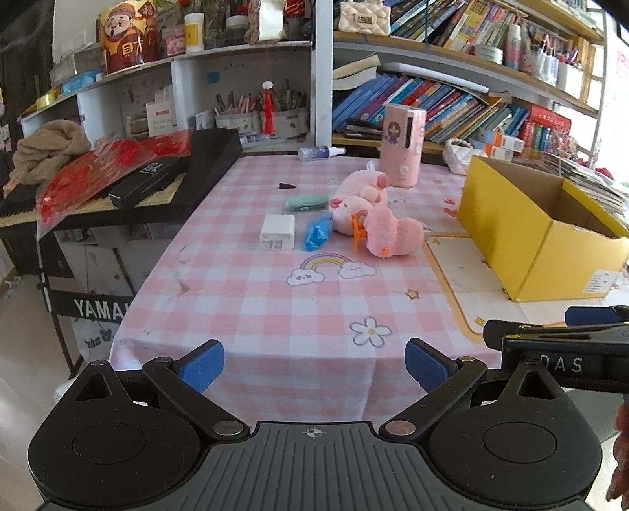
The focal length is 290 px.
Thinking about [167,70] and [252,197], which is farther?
[167,70]

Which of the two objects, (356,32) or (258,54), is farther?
(258,54)

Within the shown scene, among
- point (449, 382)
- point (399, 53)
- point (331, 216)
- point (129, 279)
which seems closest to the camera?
point (449, 382)

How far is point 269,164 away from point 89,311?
844mm

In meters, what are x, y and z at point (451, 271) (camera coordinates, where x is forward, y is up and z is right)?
(0.355, 0.000, 0.176)

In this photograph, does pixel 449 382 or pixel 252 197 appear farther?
pixel 252 197

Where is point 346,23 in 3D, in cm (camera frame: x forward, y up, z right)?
(51.0, 59.1, 7.2)

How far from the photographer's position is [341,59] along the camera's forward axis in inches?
29.04

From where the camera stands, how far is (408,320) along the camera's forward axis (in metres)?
0.291

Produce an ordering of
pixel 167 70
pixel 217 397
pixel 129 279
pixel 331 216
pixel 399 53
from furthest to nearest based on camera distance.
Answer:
pixel 129 279
pixel 167 70
pixel 399 53
pixel 331 216
pixel 217 397

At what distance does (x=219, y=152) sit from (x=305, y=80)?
44.2 cm

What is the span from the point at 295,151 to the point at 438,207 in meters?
0.440

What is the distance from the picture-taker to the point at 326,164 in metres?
0.659

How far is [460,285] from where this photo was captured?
33.4cm

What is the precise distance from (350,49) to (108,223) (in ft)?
2.506

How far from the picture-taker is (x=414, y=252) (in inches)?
15.29

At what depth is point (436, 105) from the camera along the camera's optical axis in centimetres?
69.2

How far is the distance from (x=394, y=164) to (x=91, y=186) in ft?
2.251

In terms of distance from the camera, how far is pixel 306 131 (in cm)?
84.9

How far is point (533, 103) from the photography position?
661mm

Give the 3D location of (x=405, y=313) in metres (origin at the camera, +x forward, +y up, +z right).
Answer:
(0.299, -0.045, 0.095)

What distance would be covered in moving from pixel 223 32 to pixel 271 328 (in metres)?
0.836

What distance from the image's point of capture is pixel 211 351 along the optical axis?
0.390 feet
